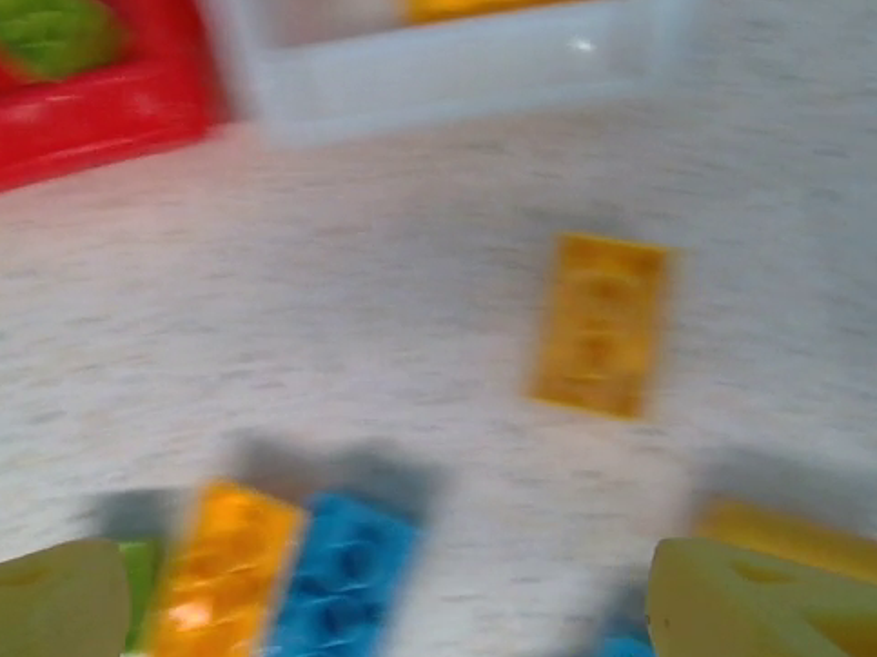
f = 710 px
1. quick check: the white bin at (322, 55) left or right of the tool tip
Easy: left.
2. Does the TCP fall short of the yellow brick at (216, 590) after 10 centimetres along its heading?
Nope
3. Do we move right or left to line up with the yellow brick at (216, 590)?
Hmm, left.
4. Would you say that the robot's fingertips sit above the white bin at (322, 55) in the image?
Nope.
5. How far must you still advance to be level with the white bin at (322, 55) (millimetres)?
135 millimetres forward.
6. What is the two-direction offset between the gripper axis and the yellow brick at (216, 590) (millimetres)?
Go 47 millimetres left and 90 millimetres down.
